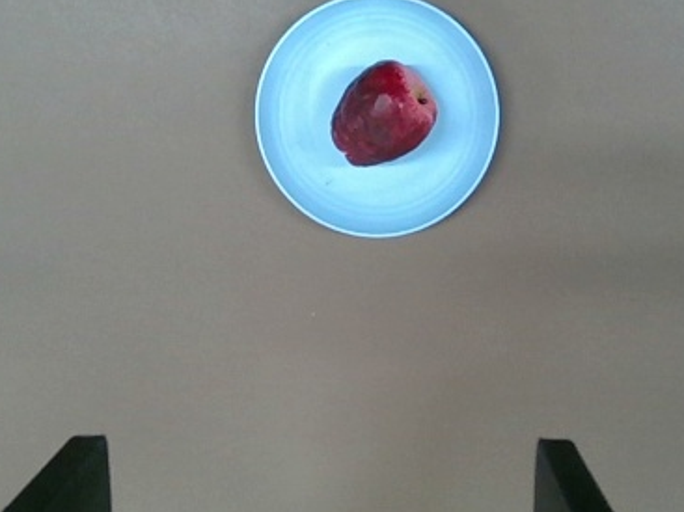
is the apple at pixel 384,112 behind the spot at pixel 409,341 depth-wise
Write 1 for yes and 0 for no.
0
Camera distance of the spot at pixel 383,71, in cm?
53.8 cm.
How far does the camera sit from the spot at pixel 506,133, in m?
0.599 m.
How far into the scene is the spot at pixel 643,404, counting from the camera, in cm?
64.9 cm.
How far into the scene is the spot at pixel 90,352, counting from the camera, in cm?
69.1 cm.
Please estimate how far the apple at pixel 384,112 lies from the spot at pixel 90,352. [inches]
14.5 in.
